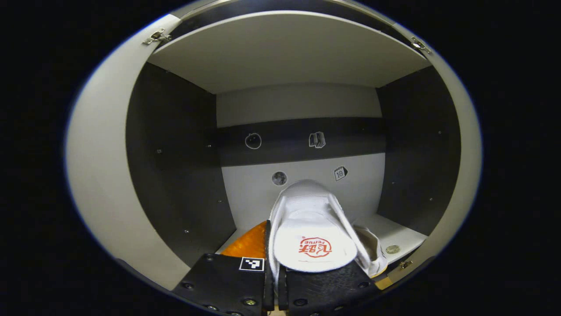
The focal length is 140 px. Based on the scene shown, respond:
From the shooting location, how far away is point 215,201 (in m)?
0.297

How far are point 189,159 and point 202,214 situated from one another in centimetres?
12.5

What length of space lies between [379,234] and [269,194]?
0.317 m

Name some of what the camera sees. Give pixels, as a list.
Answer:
- white sneaker [311, 228]

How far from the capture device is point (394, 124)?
0.262m

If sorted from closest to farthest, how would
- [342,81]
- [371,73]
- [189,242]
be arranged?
[189,242] → [371,73] → [342,81]

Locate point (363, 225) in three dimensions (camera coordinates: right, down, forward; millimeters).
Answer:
(243, 214, 310)

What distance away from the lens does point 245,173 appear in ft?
1.157

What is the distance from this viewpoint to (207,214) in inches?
9.79

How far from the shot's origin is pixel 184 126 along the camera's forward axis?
205 mm

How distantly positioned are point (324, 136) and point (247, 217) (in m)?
0.333

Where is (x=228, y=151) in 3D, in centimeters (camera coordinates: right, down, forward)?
(-13.3, -2.5, 34.5)

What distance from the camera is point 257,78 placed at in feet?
0.884

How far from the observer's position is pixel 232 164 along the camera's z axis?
349 mm

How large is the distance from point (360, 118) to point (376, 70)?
0.167 metres

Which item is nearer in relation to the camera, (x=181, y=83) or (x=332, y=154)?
(x=181, y=83)

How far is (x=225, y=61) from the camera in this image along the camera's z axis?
17.4 cm

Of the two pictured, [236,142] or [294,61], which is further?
[236,142]
